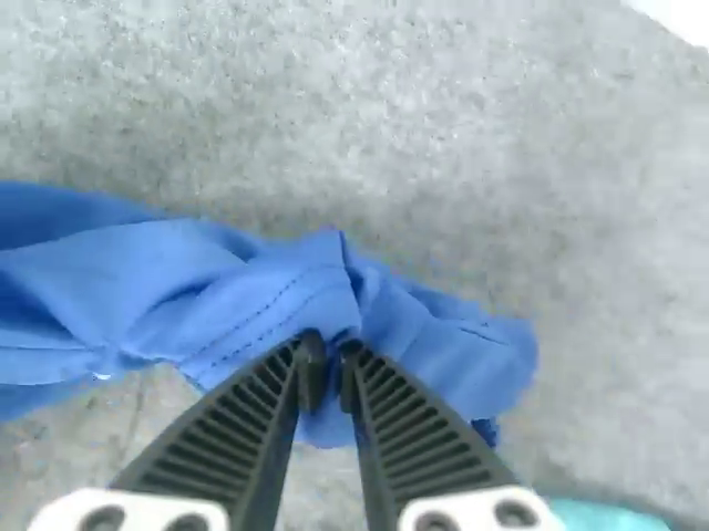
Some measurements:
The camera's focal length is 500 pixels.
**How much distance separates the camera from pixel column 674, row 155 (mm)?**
300 mm

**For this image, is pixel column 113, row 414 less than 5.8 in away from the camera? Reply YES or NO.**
NO

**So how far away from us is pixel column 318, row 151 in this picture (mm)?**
264 mm

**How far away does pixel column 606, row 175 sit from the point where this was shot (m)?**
0.292 m

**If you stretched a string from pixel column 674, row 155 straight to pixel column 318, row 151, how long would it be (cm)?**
21.3 cm

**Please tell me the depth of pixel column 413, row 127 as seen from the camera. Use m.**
0.273 m

